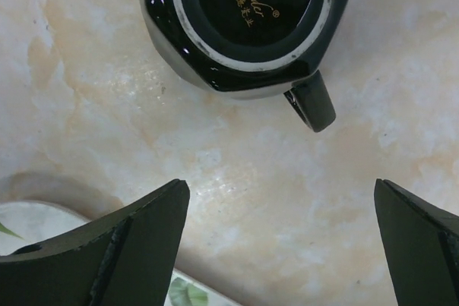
In this photo, the way the leaf-print tray located at (13,224) must go, left or right, to reach the mug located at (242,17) is right.
Considering only the image's vertical axis, the way the mug lies from the leaf-print tray located at (13,224) is up.
the mug is the destination; in depth from the camera, the leaf-print tray located at (13,224) goes closer
